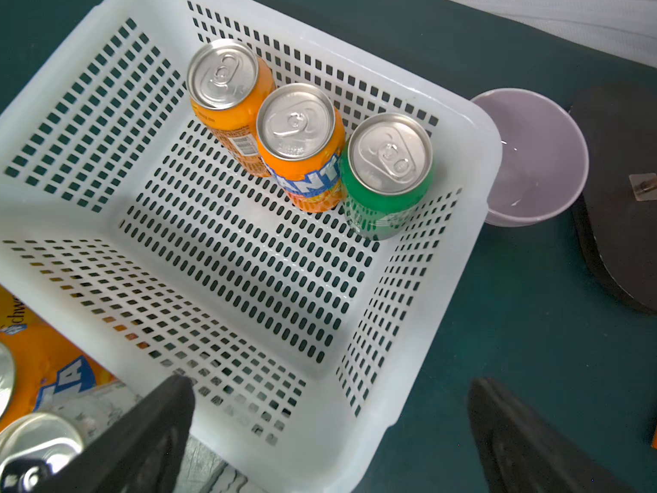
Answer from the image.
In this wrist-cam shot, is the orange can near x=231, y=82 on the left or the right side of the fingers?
Left
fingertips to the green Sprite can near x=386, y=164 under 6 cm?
No
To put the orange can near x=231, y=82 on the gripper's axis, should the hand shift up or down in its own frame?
Up
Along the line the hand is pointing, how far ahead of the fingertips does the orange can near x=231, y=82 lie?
16.9 cm
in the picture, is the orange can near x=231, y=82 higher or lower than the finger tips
Higher
